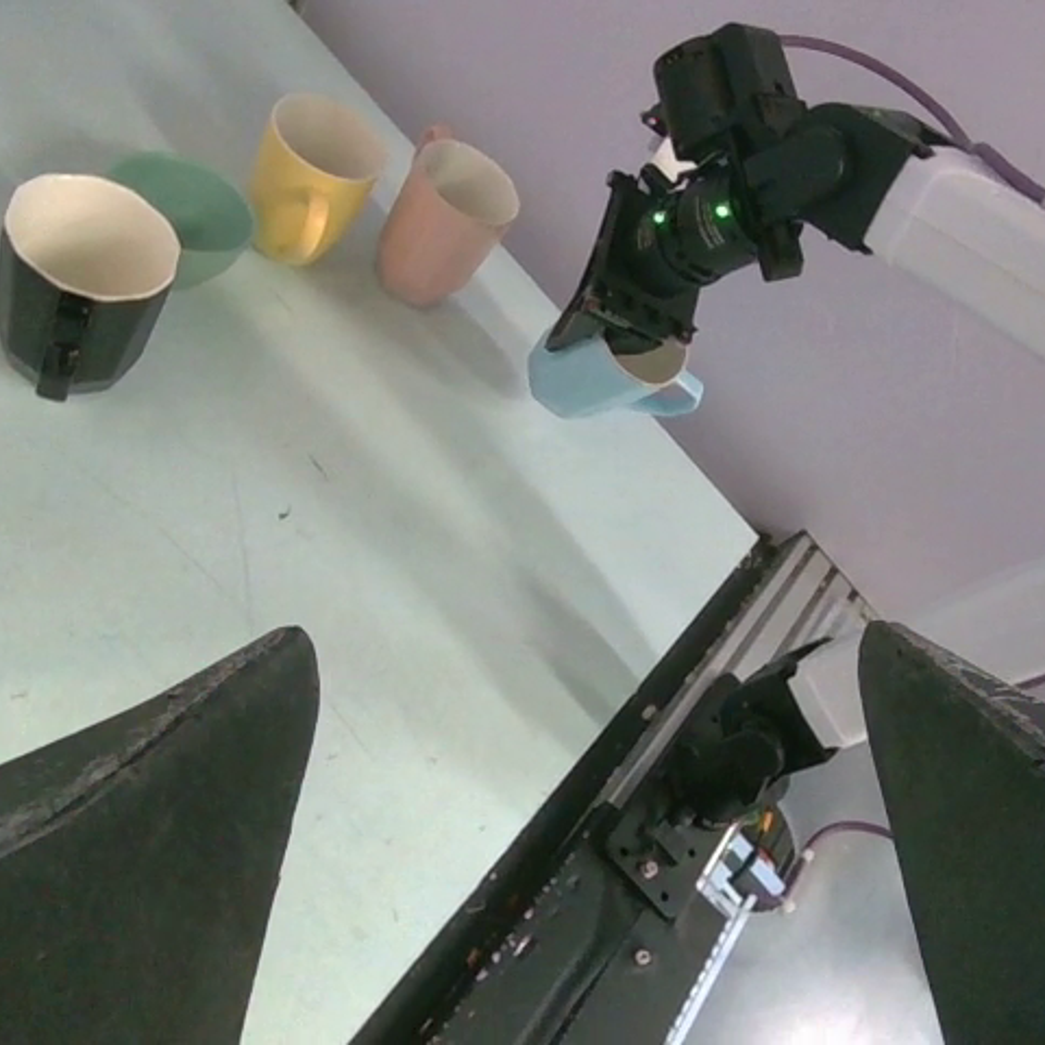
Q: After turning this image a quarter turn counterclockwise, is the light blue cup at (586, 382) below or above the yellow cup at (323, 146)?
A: Above.
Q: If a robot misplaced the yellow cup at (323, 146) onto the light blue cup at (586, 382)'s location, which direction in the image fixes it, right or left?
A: Left.
